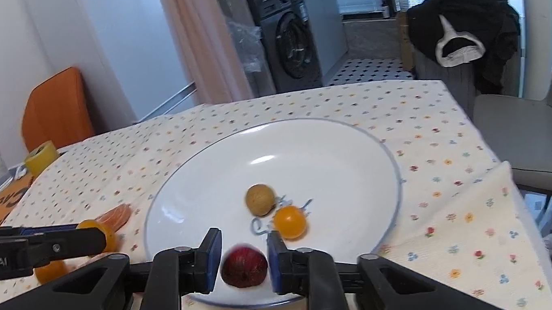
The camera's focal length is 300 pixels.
> If objects were handed over in order from the top of the image to the bottom, which of the dark red fruit at (245,266) or the brownish round fruit at (259,198) would be handed over first?
the brownish round fruit
> Ranking the objects by how close they appear to the image's bottom edge, closest first, does the brownish round fruit at (259,198) rank above the dark red fruit at (245,266)?
no
> Suppose both were swapped for identical balls at the same spots. Which ball would appear larger, the dark red fruit at (245,266) or the brownish round fruit at (259,198)?
the dark red fruit
